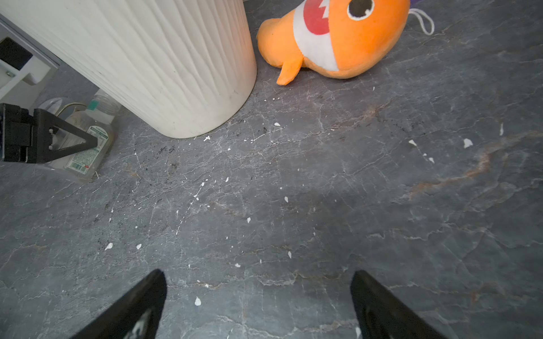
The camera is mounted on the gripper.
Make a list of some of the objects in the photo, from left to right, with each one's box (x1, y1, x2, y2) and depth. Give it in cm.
1. white ribbed bin: [0, 0, 256, 138], 20.9 cm
2. orange shark plush toy: [257, 0, 410, 85], 20.5 cm

